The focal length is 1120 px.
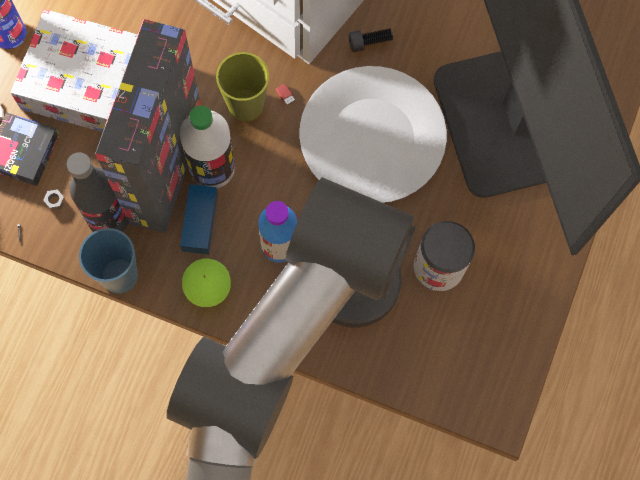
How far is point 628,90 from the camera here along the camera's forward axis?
170.8cm

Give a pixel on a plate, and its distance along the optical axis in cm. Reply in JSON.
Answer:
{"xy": [373, 132], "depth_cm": 167.7}

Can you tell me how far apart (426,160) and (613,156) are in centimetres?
42.5

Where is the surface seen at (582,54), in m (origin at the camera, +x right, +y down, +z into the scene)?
(0.302, -0.214, 1.285)

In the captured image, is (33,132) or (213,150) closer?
(213,150)

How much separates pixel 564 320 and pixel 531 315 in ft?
0.16

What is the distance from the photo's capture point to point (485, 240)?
1635 millimetres

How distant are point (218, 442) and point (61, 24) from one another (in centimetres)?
74.9

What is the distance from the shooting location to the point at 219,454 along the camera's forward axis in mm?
1214

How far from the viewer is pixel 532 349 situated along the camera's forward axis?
159.0cm

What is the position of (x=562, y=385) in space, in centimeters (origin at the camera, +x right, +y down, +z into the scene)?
(48.6, 29.2, 223.8)

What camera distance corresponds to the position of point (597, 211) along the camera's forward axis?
4.483 ft

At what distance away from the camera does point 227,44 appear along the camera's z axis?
1.72 m

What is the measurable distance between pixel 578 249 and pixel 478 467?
0.83 m

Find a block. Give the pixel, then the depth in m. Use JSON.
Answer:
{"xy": [199, 219], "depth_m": 1.606}

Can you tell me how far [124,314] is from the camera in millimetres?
2264

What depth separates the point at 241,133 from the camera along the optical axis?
66.03 inches

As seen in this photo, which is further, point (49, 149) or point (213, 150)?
point (49, 149)
